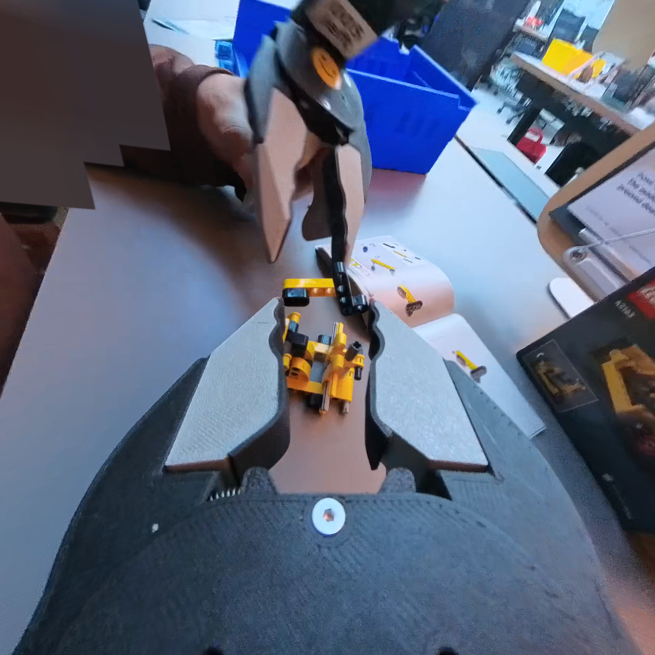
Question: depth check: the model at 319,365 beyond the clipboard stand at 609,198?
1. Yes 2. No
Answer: 2.

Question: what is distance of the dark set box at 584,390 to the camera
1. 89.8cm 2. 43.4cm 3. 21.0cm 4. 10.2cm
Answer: 3.

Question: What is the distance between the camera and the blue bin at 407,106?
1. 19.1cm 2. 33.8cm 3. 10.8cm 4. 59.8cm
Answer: 2.

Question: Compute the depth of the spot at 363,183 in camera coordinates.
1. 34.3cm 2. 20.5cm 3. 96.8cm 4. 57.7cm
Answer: 2.

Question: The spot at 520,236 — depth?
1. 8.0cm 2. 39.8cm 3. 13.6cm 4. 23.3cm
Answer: 2.

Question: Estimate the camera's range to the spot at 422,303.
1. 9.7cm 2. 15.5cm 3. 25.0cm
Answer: 3.

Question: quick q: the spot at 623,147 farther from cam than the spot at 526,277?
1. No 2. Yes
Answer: 1.

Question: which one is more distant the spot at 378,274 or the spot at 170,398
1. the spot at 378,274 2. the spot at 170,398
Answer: 1.

